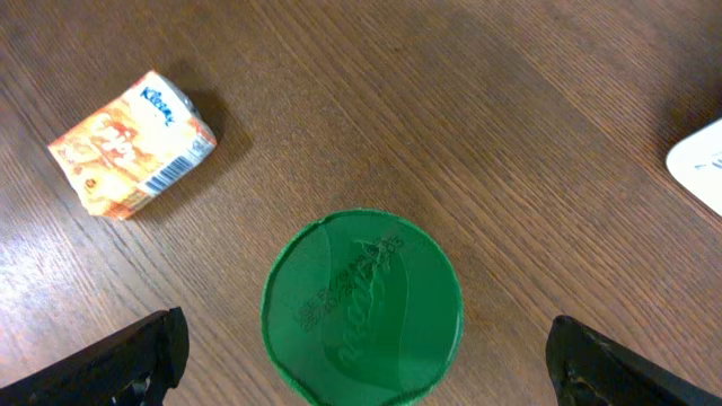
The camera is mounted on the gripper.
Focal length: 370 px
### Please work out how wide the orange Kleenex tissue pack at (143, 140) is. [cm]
My estimate is 7.6 centimeters.

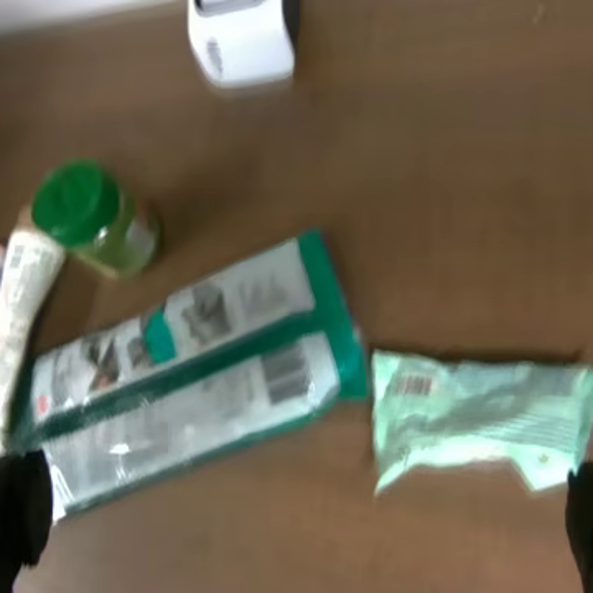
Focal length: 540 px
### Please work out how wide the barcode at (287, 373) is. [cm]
My estimate is 2.9 centimeters.

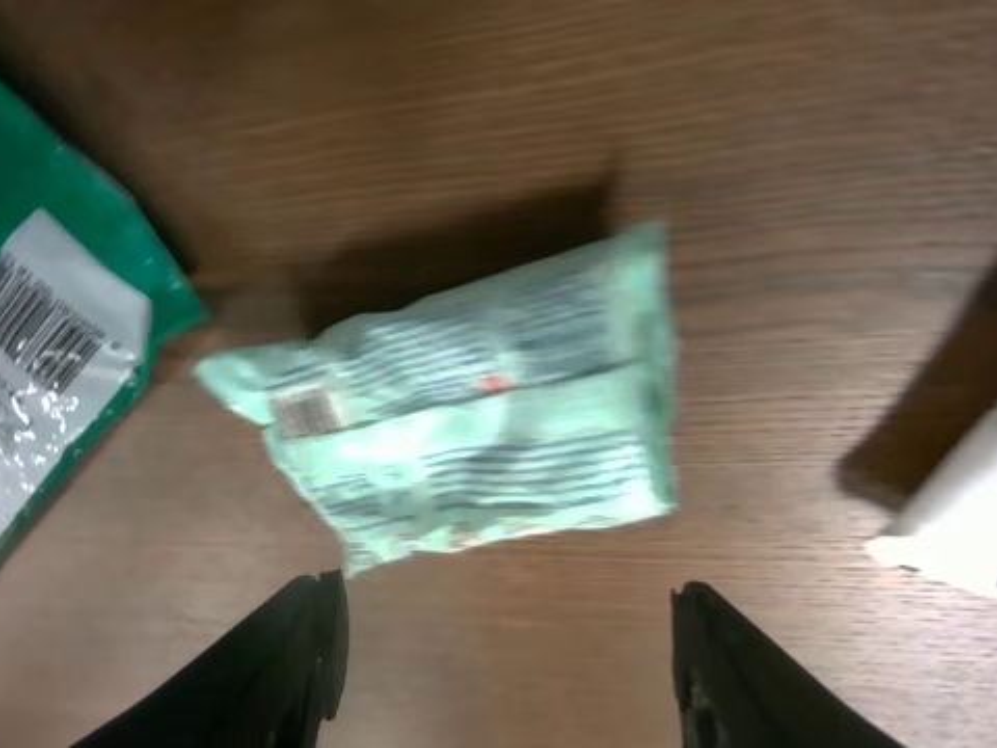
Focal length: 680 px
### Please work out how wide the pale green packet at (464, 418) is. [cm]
My estimate is 6.1 centimeters.

